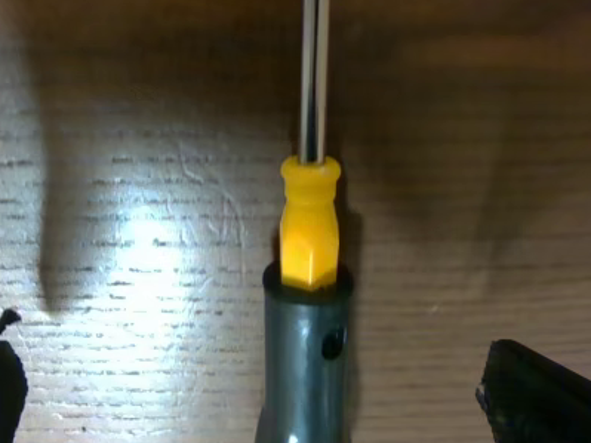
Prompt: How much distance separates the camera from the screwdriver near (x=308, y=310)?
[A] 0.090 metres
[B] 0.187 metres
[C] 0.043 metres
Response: A

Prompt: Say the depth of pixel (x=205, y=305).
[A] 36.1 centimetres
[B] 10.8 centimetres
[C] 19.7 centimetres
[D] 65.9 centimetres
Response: B

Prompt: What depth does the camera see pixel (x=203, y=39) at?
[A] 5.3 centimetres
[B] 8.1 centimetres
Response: B

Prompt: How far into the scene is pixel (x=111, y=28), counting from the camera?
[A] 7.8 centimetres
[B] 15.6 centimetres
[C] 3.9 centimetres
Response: A

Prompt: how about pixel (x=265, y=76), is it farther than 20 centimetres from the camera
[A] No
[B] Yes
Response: A

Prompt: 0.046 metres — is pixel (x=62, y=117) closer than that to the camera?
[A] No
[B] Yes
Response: A

